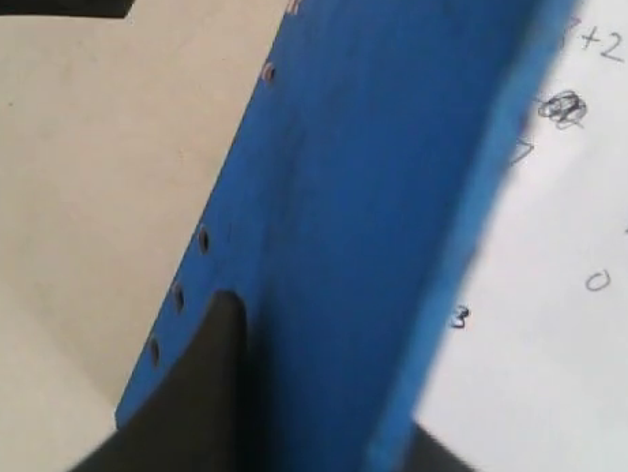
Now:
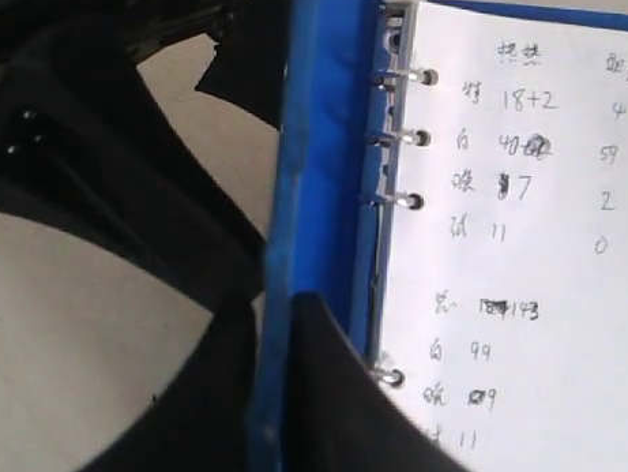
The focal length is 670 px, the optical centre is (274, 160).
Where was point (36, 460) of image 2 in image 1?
[57, 426]
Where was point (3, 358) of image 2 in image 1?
[16, 324]
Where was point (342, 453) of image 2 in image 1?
on the gripper
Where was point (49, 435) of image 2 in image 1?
[67, 399]
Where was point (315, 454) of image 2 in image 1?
on the gripper
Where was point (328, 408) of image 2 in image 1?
on the gripper
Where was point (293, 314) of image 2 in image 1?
on the gripper
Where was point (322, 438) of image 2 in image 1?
on the gripper
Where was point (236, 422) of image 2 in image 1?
on the gripper
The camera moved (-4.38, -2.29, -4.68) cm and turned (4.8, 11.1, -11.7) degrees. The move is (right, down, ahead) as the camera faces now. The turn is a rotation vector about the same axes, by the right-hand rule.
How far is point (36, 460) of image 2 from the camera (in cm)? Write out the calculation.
In image 1: (57, 426)
Lens distortion: small
With the camera's turn undone = (57, 426) rotated by (-4.8, -11.1, 11.7) degrees = (-174, 452)
Parallax in x = -174 - 36 = -210 px
Pixels from centre = -174 - 274 = -448 px
Depth = (focal length × move right - pixels from centre × move ahead) / parallax = (670 × (-4.38) - (-448) × (-4.68)) / (-210) = (-2934.6 - 2096.64) / (-210) = -5031.24 / (-210) = 24.0 cm
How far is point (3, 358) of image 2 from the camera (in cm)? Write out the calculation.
In image 1: (16, 324)
Lens distortion: small
With the camera's turn undone = (16, 324) rotated by (-4.8, -11.1, 11.7) degrees = (-194, 328)
Parallax in x = -194 - 3 = -197 px
Pixels from centre = -194 - 274 = -468 px
Depth = (focal length × move right - pixels from centre × move ahead) / parallax = (670 × (-4.38) - (-468) × (-4.68)) / (-197) = (-2934.6 - 2190.24) / (-197) = -5124.84 / (-197) = 26.0 cm
